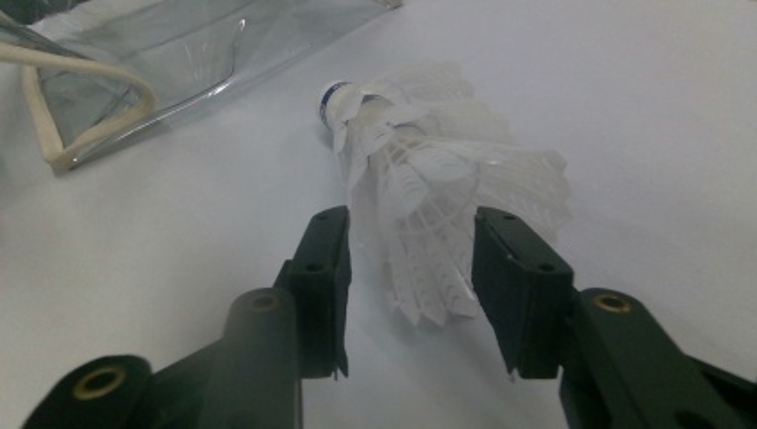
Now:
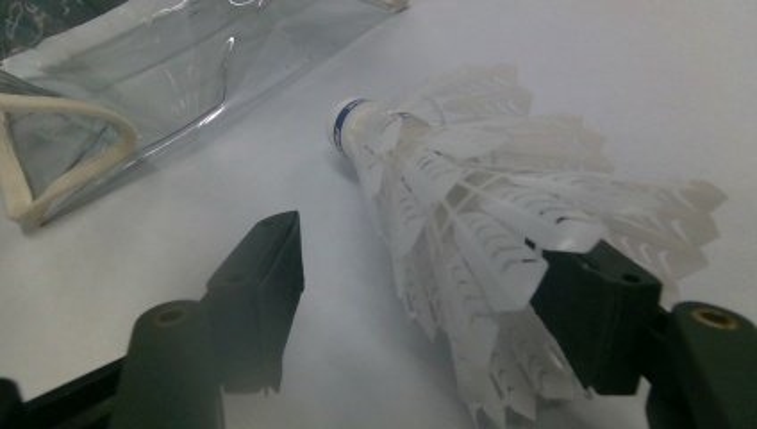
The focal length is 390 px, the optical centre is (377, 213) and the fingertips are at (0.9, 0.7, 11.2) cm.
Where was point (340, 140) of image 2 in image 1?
[324, 114]
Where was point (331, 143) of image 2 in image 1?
[318, 117]
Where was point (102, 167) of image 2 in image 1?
[124, 124]
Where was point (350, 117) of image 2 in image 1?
[334, 95]
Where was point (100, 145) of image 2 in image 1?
[123, 106]
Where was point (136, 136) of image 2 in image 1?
[155, 100]
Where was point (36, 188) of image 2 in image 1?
[65, 138]
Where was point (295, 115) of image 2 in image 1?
[292, 92]
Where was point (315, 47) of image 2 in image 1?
[316, 34]
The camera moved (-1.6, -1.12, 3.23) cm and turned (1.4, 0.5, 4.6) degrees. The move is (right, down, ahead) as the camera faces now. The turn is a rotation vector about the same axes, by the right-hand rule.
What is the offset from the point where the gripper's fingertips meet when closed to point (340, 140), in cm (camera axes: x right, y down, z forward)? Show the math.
In image 1: (324, 114)
Lens distortion: small
With the camera's turn undone = (324, 114) rotated by (-1.4, -0.5, -4.6) degrees = (313, 129)
Disparity in x = 313 − 340 = -27 px
Pixels from centre = 313 − 377 = -64 px
Depth = (focal length × move right − pixels from centre × move ahead) / disparity = (390 × (-1.6) − (-64) × 3.23) / (-27) = (-624 − (-206.72)) / (-27) = -417.28 / (-27) = 15.5 cm
Right of the camera = (x − centre x) × depth / focal length = (340 − 377) × 15.5 / 390 = -1.5 cm
Down from the camera = (y − centre y) × depth / focal length = (140 − 213) × 15.5 / 390 = -2.9 cm
Offset = (right, down, depth) − fingertips = (-1.5, -2.9, 15.5) − (0.9, 0.7, 11.2) = (-2.4, -3.6, 4.3) cm
Is that point where the fingertips would close? no
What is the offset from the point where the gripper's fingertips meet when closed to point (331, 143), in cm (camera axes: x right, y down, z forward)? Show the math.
In image 1: (318, 117)
Lens distortion: small
With the camera's turn undone = (318, 117) rotated by (-1.4, -0.5, -4.6) degrees = (308, 132)
Disparity in x = 308 − 331 = -23 px
Pixels from centre = 308 − 377 = -69 px
Depth = (focal length × move right − pixels from centre × move ahead) / disparity = (390 × (-1.6) − (-69) × 3.23) / (-23) = (-624 − (-222.87)) / (-23) = -401.13 / (-23) = 17.4 cm
Right of the camera = (x − centre x) × depth / focal length = (331 − 377) × 17.4 / 390 = -2.1 cm
Down from the camera = (y − centre y) × depth / focal length = (143 − 213) × 17.4 / 390 = -3.1 cm
Offset = (right, down, depth) − fingertips = (-2.1, -3.1, 17.4) − (0.9, 0.7, 11.2) = (-3.0, -3.8, 6.2) cm
Is that point where the fingertips would close? no
